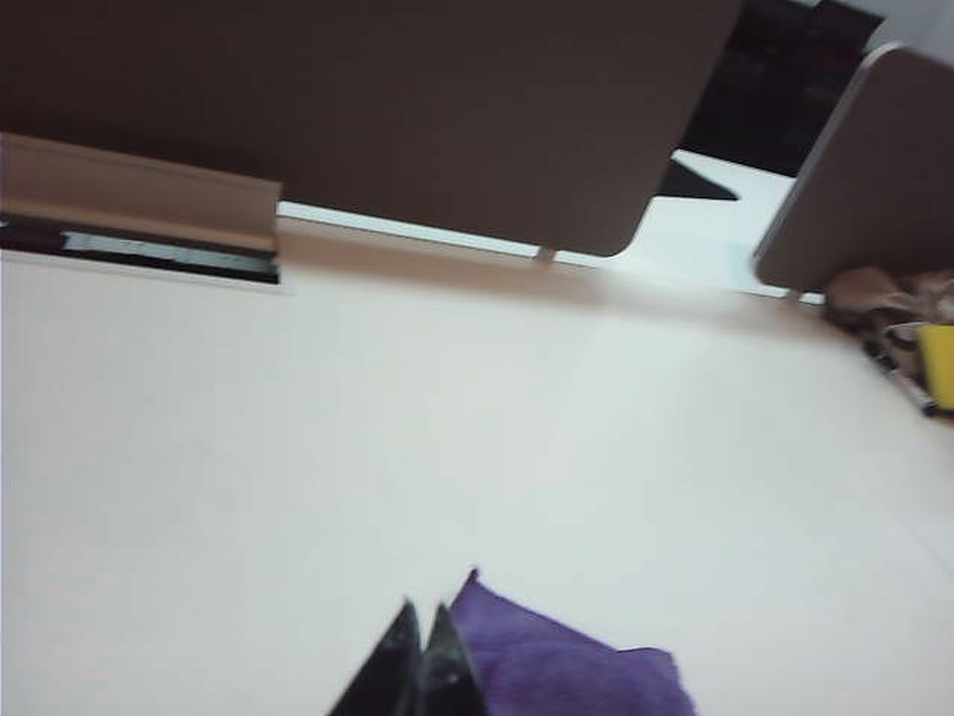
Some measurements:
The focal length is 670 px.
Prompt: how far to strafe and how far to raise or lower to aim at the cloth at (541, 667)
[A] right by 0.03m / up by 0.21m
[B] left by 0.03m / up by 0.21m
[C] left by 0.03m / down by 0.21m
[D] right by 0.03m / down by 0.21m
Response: [D]

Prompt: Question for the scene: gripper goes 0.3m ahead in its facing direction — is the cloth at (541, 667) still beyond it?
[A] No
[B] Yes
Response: [A]

